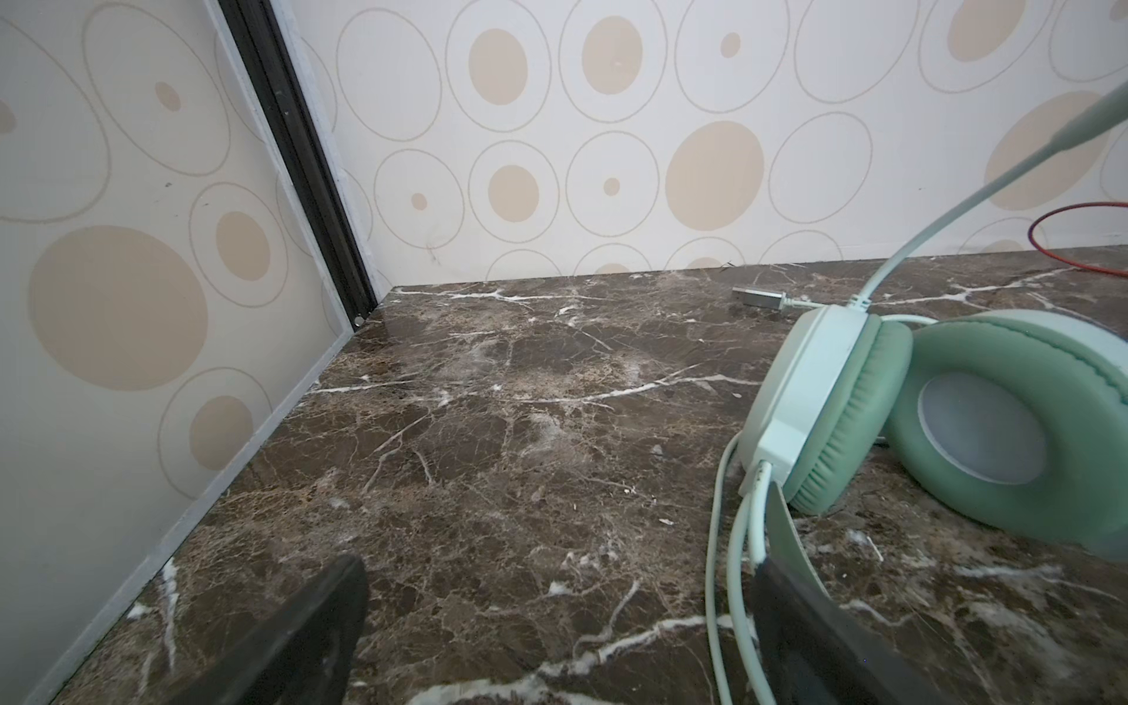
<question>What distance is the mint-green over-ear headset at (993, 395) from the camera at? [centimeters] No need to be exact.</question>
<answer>About 19 centimeters.</answer>
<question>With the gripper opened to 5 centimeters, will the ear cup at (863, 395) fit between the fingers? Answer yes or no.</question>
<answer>Yes</answer>
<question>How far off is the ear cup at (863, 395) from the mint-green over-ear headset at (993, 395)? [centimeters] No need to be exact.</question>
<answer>My estimate is 8 centimeters.</answer>
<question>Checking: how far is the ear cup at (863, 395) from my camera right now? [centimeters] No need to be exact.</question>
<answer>I'd estimate 18 centimeters.</answer>
